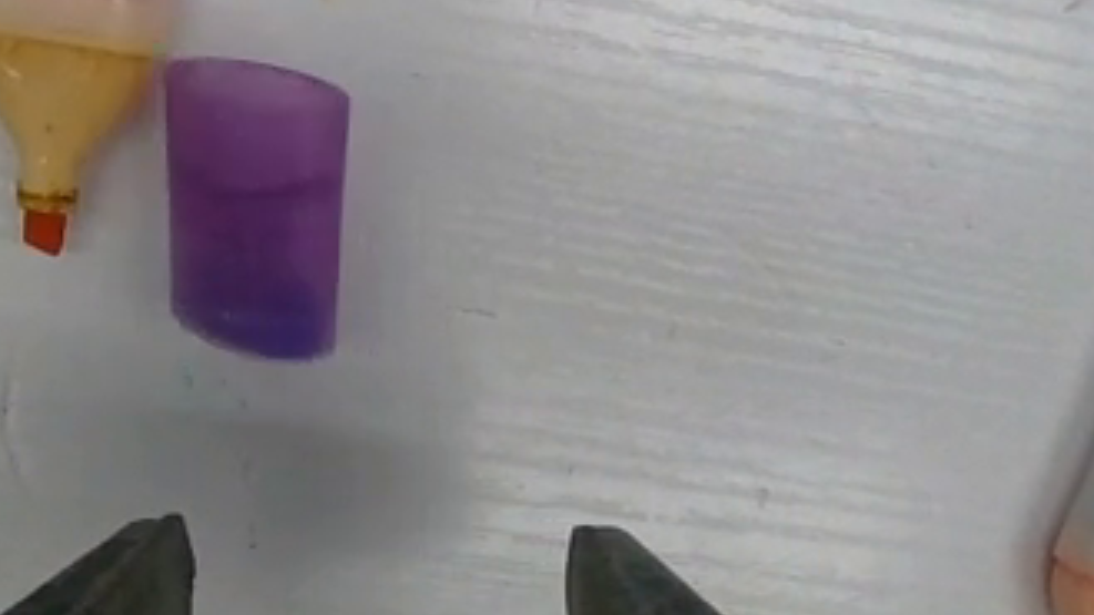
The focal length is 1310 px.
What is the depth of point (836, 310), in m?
0.186
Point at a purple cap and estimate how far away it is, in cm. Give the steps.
Location: (261, 131)
Endpoints: (257, 64), (257, 354)
Span in pixels = 354 - 64 = 290 px
Physical span: about 3.5 cm
Depth = focal length * physical span / span in pixels = 1310 * 3.5 / 290 = 15.8 cm
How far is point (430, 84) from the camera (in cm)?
16.8
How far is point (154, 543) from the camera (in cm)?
13.4
